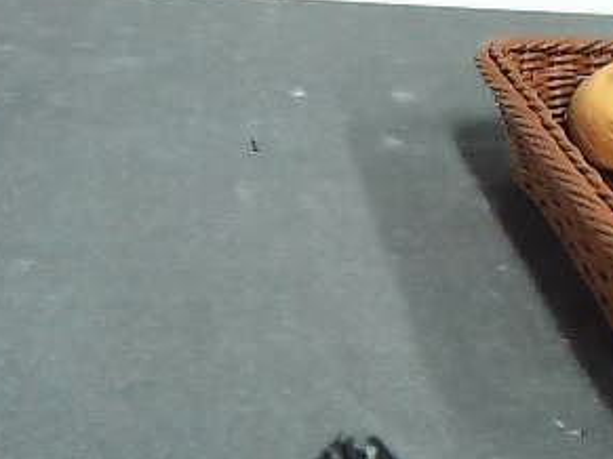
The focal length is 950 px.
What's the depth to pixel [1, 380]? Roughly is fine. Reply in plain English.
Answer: Pixel [1, 380] lies at roughly 324 mm from the camera.
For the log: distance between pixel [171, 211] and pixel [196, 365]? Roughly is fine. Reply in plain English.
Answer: The real-world distance between pixel [171, 211] and pixel [196, 365] is approximately 113 mm.
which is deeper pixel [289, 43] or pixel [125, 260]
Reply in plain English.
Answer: Of pixel [289, 43] and pixel [125, 260], the one farther from the camera is pixel [289, 43].
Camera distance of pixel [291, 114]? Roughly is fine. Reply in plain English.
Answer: Pixel [291, 114] is at a depth of 544 mm.
